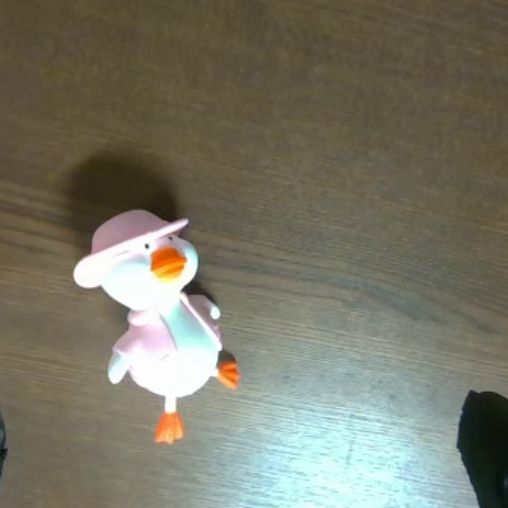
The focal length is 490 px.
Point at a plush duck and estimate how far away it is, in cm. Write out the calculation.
Pixel: (139, 263)
Endpoints: (119, 214), (182, 396)
Size in the image = √((182 - 119)² + (396 - 214)²) = 193 px
Actual size ≈ 10.3 cm
Distance = focal length × actual size / size in the image = 490 × 10.3 / 193 = 26.2 cm
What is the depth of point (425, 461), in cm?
33.0
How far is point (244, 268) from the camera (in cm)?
30.4
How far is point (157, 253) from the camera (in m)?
0.248
